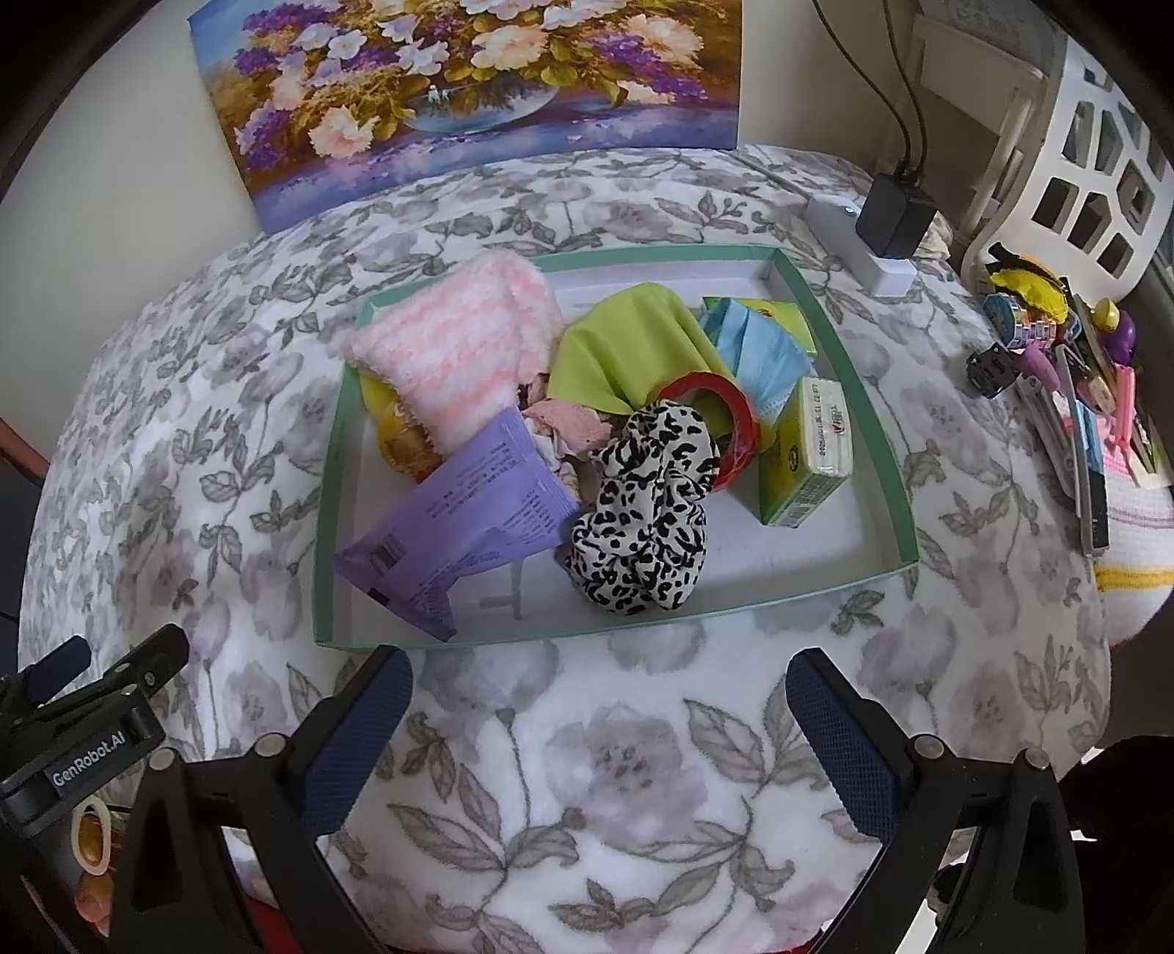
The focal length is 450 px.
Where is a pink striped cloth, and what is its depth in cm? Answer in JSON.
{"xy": [456, 344], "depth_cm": 18.0}
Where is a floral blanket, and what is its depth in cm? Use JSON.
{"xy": [624, 770], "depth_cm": 17.8}
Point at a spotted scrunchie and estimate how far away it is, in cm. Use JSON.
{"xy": [646, 514], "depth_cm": 16.7}
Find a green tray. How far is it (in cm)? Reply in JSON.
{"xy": [837, 356], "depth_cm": 22.6}
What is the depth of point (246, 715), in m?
0.187
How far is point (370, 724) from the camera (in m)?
0.083
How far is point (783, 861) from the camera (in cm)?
15.2
